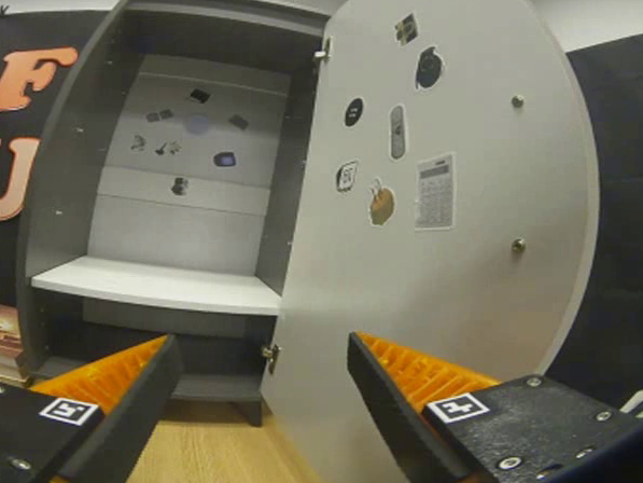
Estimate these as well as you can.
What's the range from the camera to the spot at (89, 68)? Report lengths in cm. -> 37.4
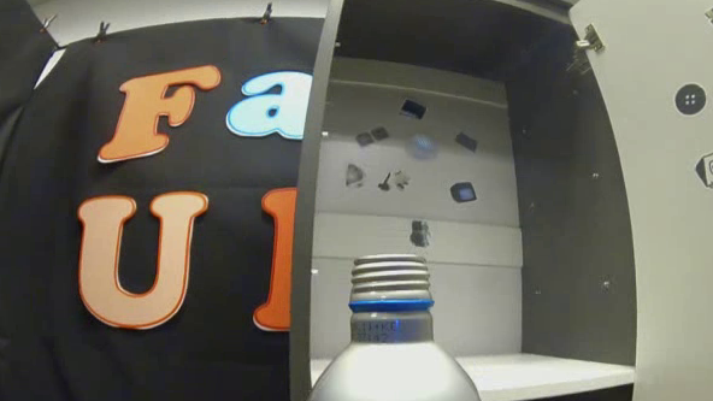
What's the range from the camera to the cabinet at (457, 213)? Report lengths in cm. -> 62.9
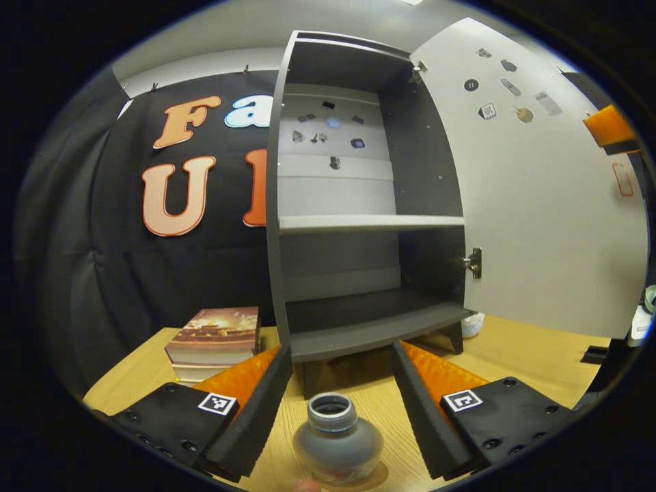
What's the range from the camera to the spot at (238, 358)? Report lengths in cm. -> 31.2
